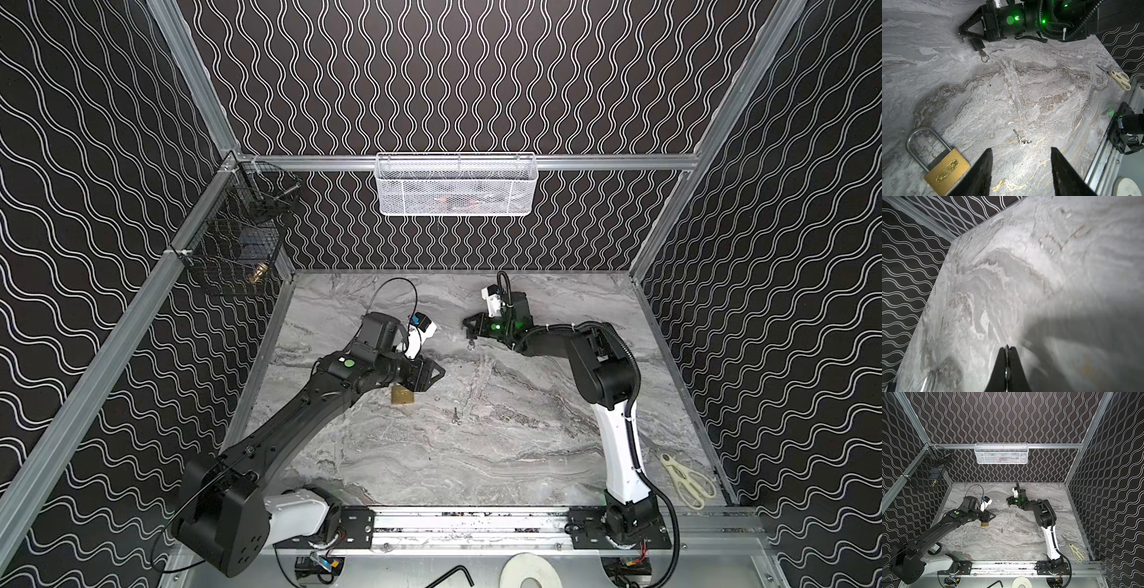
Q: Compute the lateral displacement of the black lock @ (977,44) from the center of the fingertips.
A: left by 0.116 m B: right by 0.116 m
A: A
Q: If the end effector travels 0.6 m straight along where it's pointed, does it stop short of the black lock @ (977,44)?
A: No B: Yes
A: A
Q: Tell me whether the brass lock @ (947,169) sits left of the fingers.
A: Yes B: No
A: A
